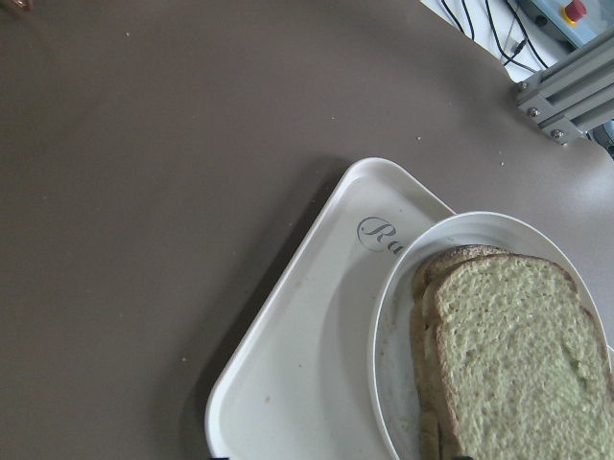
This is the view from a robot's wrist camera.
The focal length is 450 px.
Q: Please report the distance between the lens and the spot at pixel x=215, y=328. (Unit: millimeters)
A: About 243 mm.
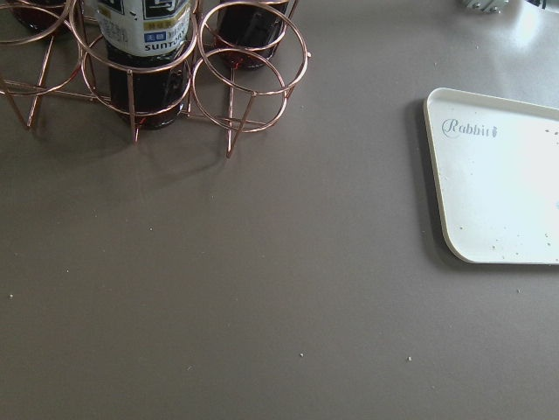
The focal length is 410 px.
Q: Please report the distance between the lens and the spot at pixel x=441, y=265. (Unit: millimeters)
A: About 444 mm.
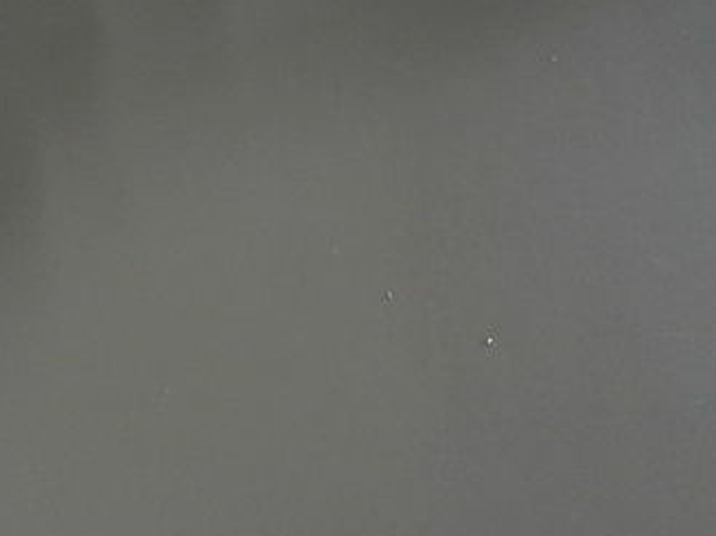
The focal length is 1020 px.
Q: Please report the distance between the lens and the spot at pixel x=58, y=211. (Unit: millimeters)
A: About 408 mm.
